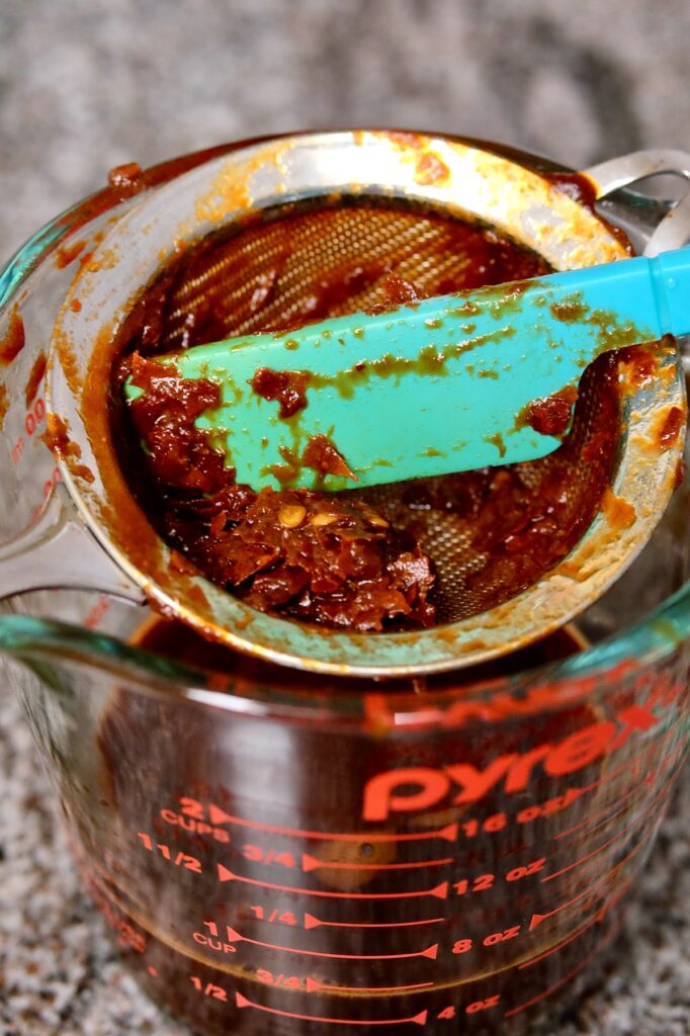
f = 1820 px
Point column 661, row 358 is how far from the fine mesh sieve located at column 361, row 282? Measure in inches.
~2.3 inches
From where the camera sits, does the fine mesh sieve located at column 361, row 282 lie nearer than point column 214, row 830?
no
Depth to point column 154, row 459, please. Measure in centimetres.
~28.2 centimetres
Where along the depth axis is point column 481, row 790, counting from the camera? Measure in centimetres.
~23.6 centimetres
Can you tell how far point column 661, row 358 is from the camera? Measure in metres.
~0.276 metres
